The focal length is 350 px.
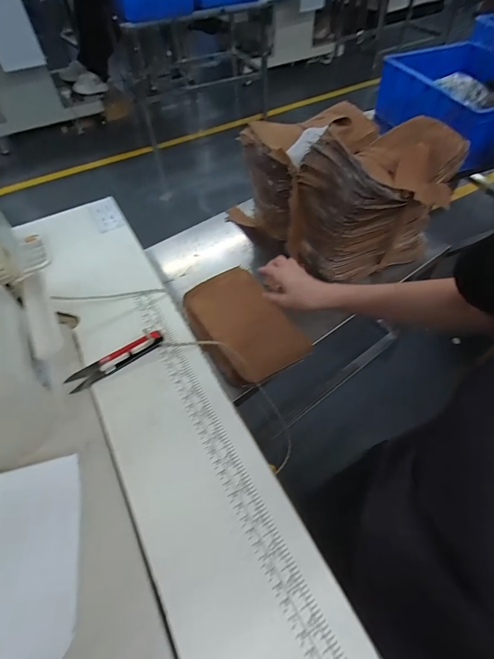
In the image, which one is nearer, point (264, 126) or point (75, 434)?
point (75, 434)

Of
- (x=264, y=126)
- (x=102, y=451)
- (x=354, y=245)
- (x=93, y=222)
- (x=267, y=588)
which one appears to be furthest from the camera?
(x=264, y=126)

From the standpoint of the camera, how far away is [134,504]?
0.919 feet

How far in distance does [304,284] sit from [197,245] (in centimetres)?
41.1

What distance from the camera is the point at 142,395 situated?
13.33 inches

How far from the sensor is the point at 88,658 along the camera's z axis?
225 mm

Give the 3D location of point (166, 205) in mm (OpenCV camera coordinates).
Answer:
(-433, -664, 1877)

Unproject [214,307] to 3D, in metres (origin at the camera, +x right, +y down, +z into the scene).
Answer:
(-0.065, -0.044, 0.705)

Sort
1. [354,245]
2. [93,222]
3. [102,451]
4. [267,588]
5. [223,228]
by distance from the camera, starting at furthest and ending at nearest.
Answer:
[223,228] → [354,245] → [93,222] → [102,451] → [267,588]

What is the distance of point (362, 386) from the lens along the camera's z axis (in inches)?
38.17

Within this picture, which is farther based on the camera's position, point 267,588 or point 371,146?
point 371,146

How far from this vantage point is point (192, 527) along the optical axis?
0.878 ft

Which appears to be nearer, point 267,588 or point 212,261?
point 267,588

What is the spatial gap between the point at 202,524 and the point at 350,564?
9.24 inches

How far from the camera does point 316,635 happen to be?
230 millimetres

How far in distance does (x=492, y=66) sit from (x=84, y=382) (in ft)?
5.972

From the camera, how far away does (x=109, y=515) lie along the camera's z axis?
0.276 meters

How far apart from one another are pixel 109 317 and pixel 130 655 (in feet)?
0.966

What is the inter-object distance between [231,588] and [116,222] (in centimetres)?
45.0

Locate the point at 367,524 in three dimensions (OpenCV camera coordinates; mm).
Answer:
(146, 235, 421)

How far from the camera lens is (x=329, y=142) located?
2.072ft

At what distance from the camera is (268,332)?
70.5 cm

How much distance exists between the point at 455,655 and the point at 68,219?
2.215 ft
